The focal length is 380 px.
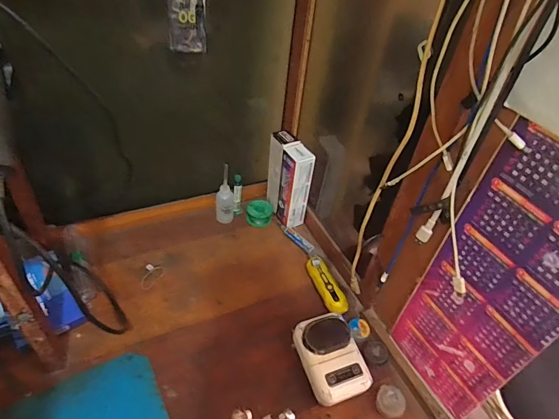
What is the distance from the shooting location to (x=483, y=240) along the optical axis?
411 millimetres

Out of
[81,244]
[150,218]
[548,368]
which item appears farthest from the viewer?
[548,368]

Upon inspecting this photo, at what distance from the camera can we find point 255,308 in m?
0.66

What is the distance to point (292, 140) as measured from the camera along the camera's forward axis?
72.9 cm

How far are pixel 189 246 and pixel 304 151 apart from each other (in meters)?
0.29

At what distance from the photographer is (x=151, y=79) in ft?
2.61

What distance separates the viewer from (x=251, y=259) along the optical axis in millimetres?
740

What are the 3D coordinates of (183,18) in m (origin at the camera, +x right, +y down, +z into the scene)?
(-0.140, -0.280, 0.555)

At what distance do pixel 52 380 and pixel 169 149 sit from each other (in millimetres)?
495

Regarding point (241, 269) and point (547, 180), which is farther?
point (241, 269)

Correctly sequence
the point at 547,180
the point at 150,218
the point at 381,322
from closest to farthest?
the point at 547,180 < the point at 381,322 < the point at 150,218

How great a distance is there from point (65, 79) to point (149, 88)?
0.513 feet

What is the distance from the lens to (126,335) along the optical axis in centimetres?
59.9

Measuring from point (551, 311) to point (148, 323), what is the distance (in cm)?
54.7

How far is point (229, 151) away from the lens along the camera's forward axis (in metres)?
0.88

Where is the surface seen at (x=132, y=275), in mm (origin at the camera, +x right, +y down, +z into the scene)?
(-266, 120, 686)

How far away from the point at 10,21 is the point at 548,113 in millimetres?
796

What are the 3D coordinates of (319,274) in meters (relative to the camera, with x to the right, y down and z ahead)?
(0.073, 0.118, 0.689)

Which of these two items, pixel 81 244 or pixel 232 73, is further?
pixel 232 73

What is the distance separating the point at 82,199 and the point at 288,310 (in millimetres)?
471

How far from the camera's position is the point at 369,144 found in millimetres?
915

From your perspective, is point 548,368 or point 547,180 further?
point 548,368

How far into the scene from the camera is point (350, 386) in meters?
0.54
